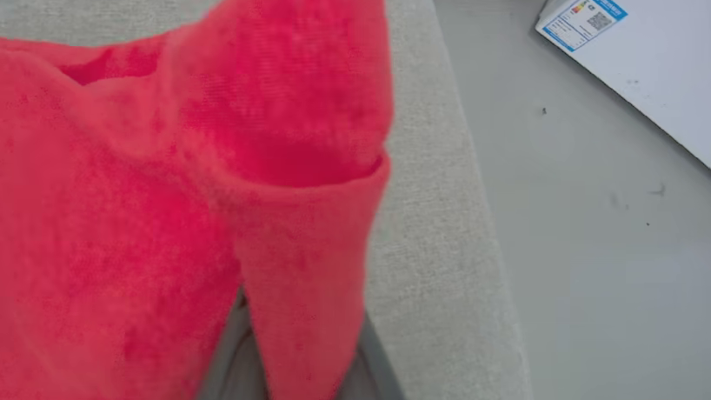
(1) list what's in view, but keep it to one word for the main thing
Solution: Cloth
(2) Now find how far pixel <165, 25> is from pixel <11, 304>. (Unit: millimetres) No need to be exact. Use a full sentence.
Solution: The vector from pixel <11, 304> to pixel <165, 25> has a length of 147mm.
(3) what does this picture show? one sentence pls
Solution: A gripper at the bottom edge is at a folded, bright pinkish-red cloth on a light grey textured surface, with a grey floor and part of a white object with a blue-and-white label to the right.
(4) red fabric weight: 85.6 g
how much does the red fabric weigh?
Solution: 85.6 g
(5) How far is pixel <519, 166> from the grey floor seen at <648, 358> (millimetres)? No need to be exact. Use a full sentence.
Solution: The actual distance between pixel <519, 166> and the grey floor seen at <648, 358> is close to 360mm.
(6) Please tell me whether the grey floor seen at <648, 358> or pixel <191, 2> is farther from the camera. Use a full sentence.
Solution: Checking the grey floor seen at <648, 358> against pixel <191, 2>, the farther from the camera turns out to be the grey floor seen at <648, 358>.
